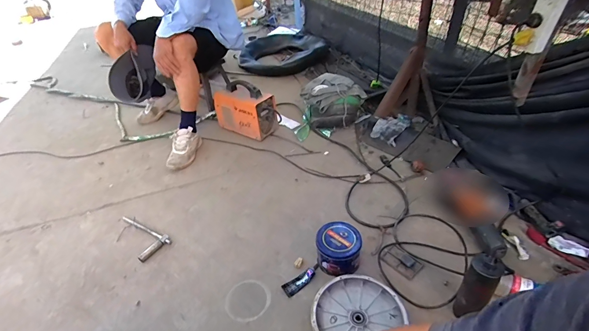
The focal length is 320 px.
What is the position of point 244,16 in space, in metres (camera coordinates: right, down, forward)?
(-0.421, -1.252, 2.693)

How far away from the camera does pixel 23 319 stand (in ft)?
2.693

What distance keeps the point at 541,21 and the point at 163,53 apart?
3.558ft

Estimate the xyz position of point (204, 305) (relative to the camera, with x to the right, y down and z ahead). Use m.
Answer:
(-0.239, 0.371, 0.835)

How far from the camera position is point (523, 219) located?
36.45 inches

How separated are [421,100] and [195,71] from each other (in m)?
0.889

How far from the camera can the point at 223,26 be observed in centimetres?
137.8

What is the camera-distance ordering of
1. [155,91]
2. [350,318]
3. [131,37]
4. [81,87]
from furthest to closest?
[81,87]
[155,91]
[131,37]
[350,318]

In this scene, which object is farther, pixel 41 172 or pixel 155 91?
pixel 155 91

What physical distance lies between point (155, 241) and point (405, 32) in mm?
1360

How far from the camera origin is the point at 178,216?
109.4 centimetres

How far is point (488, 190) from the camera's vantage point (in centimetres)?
99.7

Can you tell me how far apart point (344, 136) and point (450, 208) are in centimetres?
51.9

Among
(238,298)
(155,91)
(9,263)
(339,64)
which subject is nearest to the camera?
(238,298)

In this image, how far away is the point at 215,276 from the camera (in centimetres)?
90.7

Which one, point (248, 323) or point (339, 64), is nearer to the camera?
point (248, 323)

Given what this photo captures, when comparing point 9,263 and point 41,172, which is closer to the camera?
point 9,263

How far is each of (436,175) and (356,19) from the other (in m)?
1.014

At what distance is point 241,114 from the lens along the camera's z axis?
1.382 m

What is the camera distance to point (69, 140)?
1.478 m

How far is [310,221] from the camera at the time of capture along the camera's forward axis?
1.049 metres

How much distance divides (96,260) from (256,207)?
519 mm

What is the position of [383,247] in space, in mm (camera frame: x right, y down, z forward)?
(260, 240, 939)
